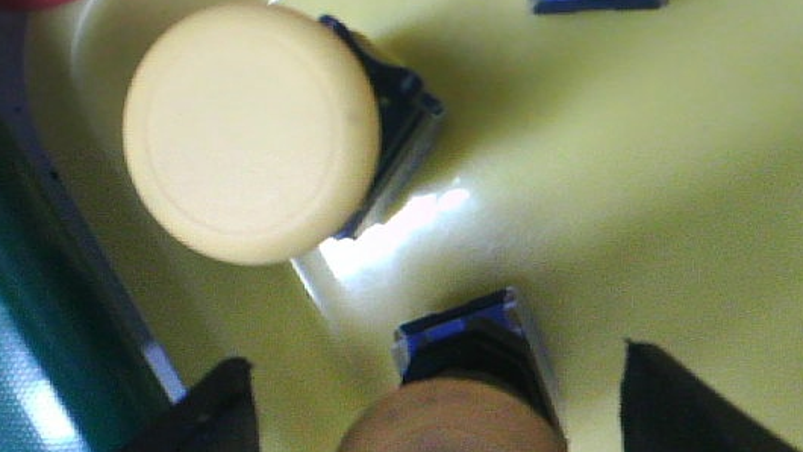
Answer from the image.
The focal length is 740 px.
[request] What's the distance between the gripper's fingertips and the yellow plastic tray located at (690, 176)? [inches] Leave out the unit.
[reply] 3.6
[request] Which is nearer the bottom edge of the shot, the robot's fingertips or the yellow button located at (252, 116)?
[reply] the robot's fingertips
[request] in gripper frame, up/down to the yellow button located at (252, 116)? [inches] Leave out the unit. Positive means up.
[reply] 1.8
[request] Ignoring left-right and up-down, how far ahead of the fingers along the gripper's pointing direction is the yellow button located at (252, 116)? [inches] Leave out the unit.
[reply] 0.4
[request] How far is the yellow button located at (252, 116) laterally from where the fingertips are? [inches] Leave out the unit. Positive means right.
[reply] -1.1
